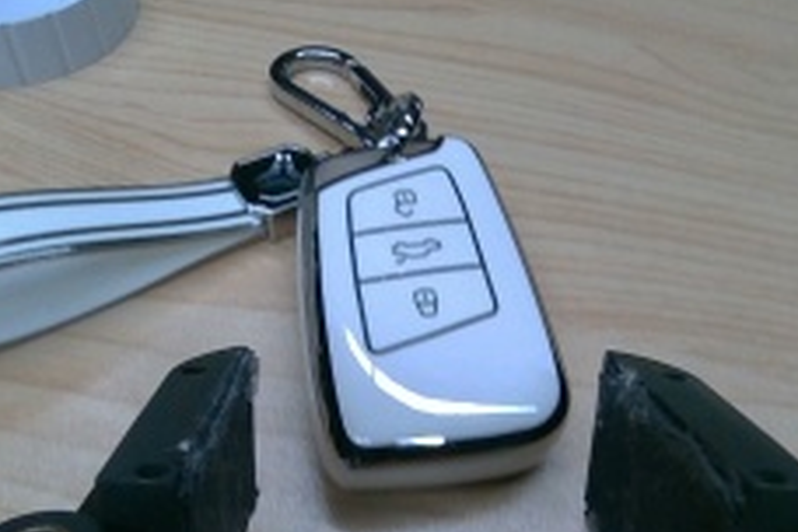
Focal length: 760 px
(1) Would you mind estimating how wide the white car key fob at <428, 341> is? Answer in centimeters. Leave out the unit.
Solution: 3.7
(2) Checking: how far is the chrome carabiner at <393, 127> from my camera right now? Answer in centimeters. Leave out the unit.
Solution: 16.1
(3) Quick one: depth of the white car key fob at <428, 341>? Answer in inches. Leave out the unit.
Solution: 4.7
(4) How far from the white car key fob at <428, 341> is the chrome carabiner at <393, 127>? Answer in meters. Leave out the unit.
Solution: 0.063
